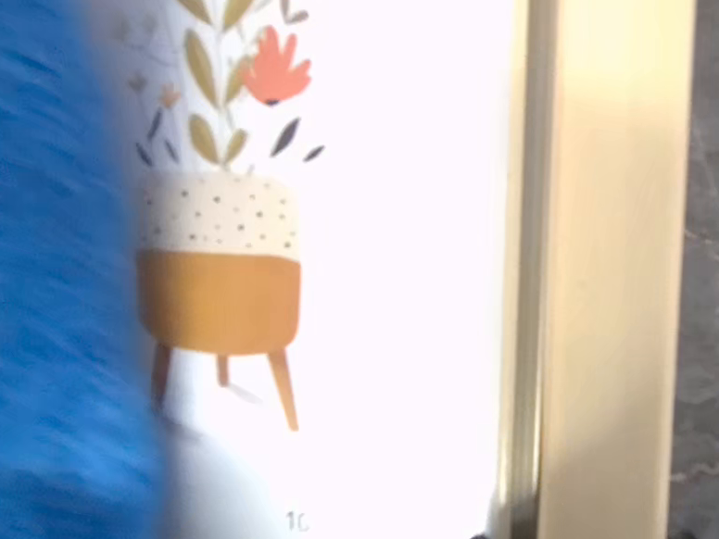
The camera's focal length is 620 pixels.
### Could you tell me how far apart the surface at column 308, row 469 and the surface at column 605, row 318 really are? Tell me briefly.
Just about 0.061m.

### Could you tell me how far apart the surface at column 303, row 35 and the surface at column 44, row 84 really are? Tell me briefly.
Just about 0.043m.

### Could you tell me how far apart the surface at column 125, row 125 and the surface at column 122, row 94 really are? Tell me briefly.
Just about 0.005m.

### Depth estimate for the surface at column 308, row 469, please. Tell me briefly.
0.118m or so.

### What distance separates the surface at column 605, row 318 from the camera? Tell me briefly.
Roughly 0.079m.

